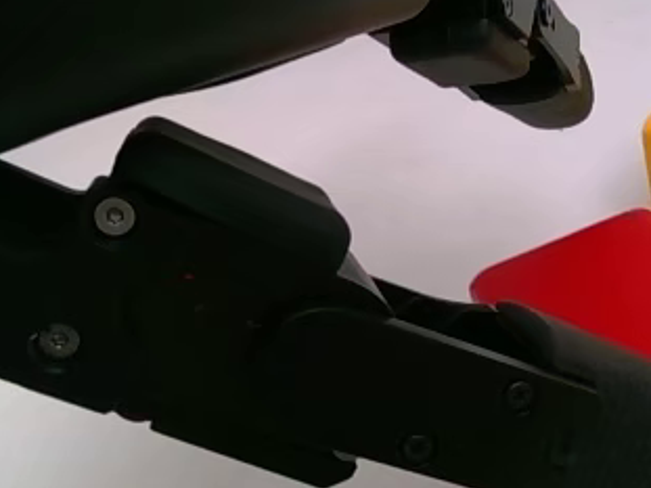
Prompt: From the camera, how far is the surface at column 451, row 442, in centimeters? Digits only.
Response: 9.0

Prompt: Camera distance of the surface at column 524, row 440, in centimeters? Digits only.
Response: 9.1

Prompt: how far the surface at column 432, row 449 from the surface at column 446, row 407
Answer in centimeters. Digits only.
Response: 0.5

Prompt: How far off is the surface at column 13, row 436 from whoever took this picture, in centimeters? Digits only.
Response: 27.3

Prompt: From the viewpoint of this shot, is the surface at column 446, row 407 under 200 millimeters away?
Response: Yes

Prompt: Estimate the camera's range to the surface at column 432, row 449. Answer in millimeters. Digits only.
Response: 90

